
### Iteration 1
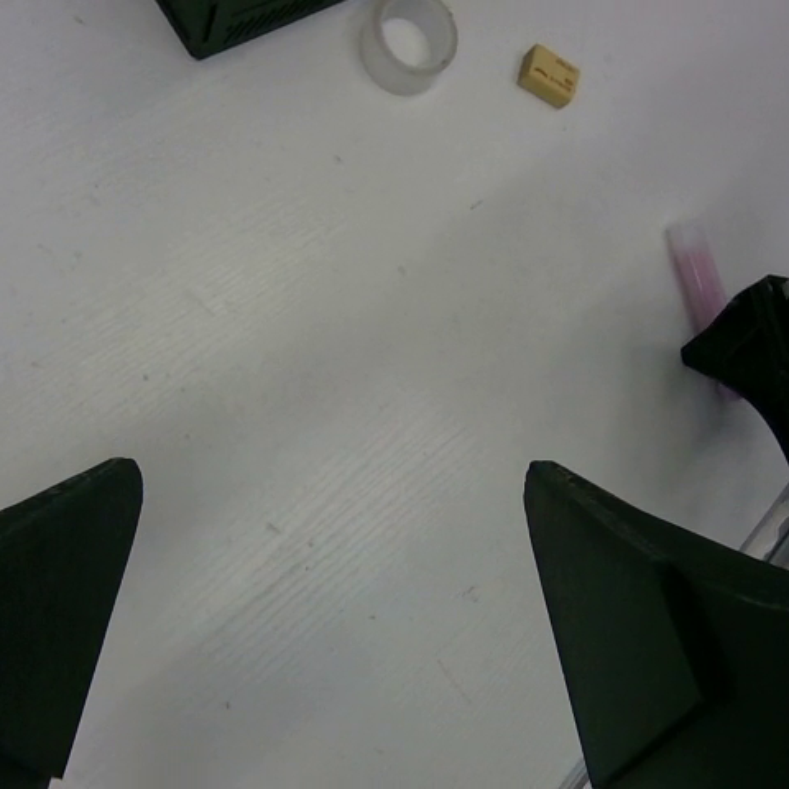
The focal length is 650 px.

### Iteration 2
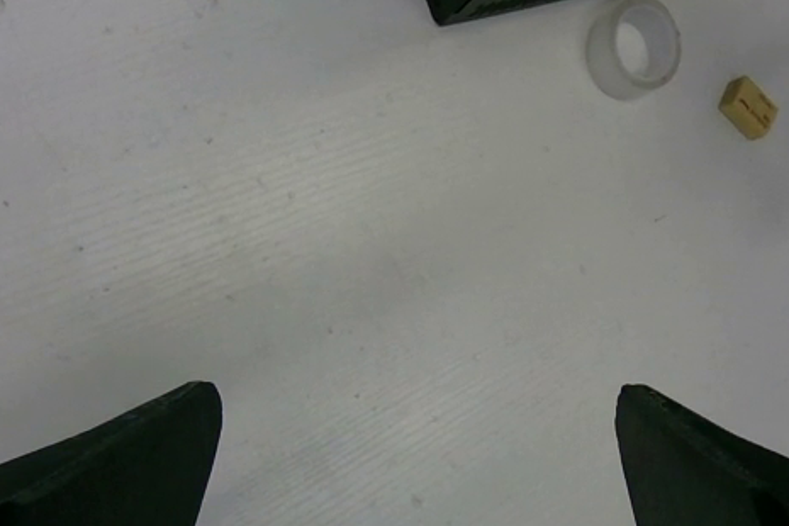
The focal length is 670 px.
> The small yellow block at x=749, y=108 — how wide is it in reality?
3.7 cm
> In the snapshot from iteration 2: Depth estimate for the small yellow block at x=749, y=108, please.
38.5 cm
